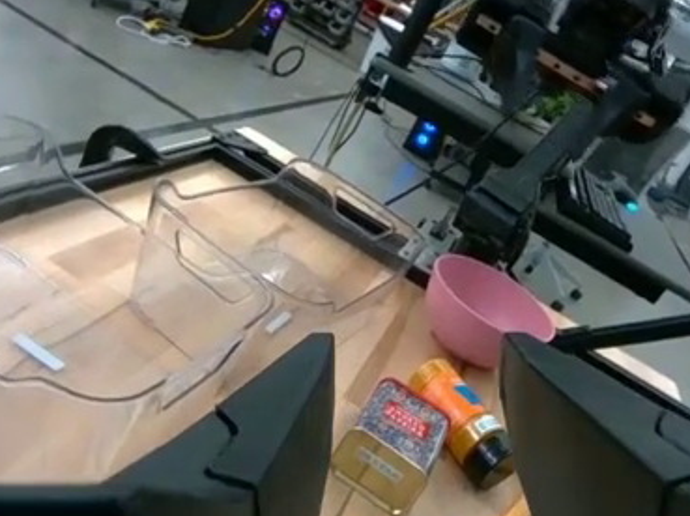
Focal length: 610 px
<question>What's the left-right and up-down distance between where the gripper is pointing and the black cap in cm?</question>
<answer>8.5 cm right, 27.4 cm down</answer>
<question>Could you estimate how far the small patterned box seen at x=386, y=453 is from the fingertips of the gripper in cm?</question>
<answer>33.1 cm</answer>
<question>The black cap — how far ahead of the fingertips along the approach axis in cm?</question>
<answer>30.0 cm</answer>
